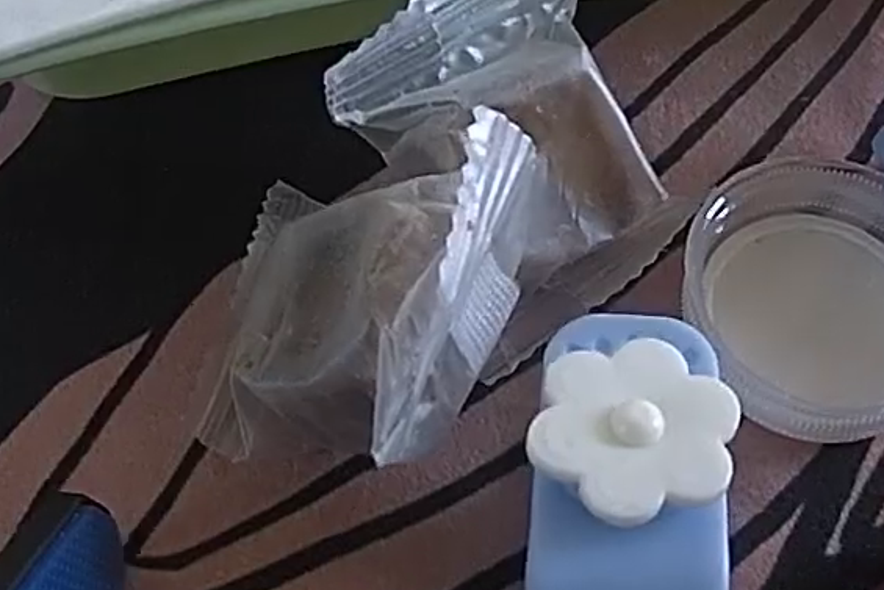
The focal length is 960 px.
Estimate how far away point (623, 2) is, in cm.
17.1
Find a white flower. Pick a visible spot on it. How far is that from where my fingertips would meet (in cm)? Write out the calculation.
Where the fingertips would meet: pixel (520, 476), depth ≈ 13.1 cm
White flower: pixel (634, 431), depth ≈ 9.6 cm
Forward = object depth - fingertip depth = 9.6 - 13.1 = -3.5 cm
Right of the fingertips ≈ 1.2 cm
Down from the fingertips ≈ -1.4 cm
Straight-line distance = sqrt(forward^2 + right^2 + down^2) = sqrt((-3.5)^2 + 1.2^2 + (-1.4)^2) = 4.0 cm
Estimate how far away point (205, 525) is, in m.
0.114
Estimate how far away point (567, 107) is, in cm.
12.2
